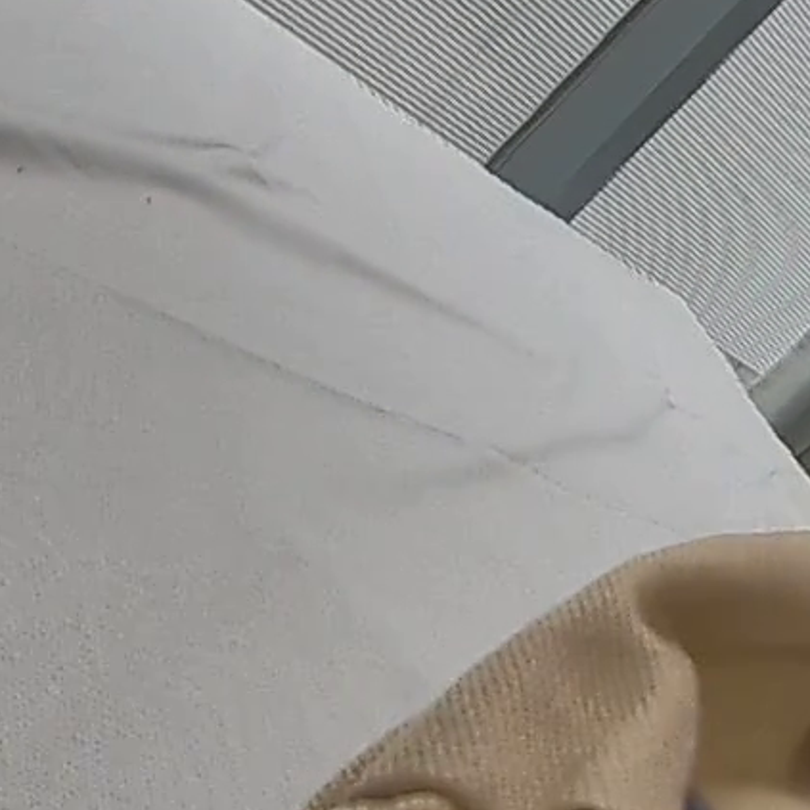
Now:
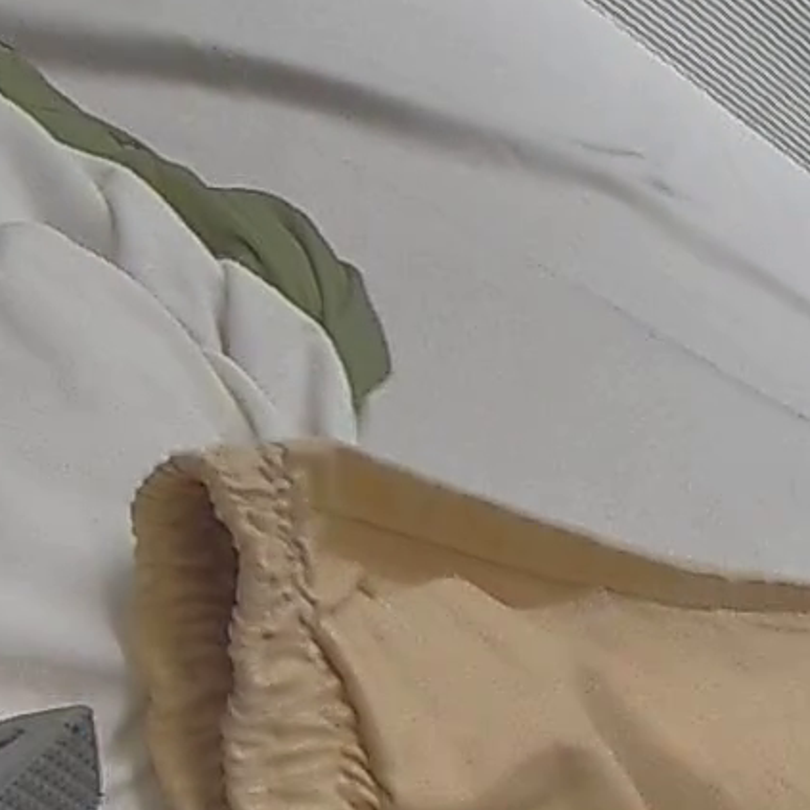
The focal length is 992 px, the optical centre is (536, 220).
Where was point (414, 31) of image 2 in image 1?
out of view
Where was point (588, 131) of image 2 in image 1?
[175, 124]
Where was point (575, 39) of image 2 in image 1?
[187, 24]
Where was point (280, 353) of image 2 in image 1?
out of view
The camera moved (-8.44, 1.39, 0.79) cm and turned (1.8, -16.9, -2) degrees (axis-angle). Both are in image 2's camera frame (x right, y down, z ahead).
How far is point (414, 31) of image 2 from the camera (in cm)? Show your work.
In image 1: out of view, so can't triangulate
Estimated depth ≈ 61.8 cm
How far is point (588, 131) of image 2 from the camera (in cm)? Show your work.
In image 1: (175, 124)
Lens distortion: too large to triangulate
Estimated depth ≈ 72.6 cm
